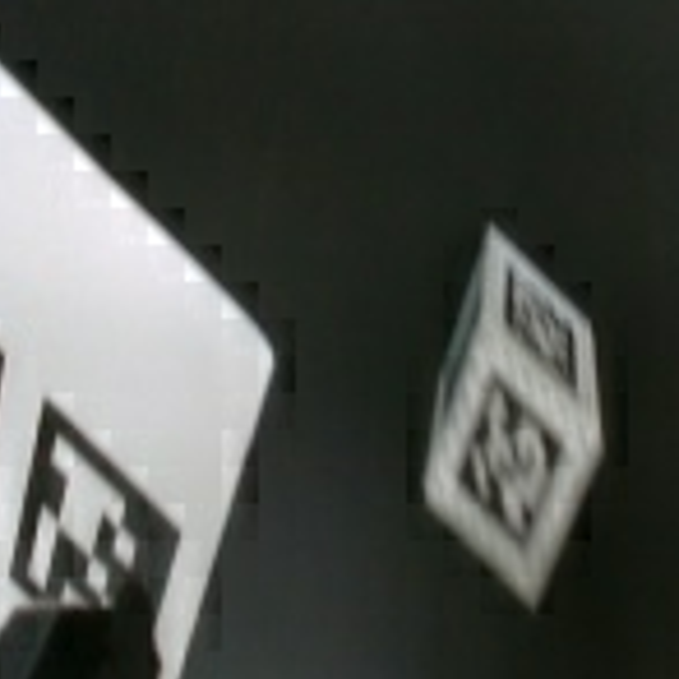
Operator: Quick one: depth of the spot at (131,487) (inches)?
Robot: 9.4
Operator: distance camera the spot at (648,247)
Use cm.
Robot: 17.8
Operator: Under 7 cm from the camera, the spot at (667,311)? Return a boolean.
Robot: False
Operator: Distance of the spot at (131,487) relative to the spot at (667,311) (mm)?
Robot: 163
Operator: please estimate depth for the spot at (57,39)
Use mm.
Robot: 207
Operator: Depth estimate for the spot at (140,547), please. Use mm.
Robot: 245
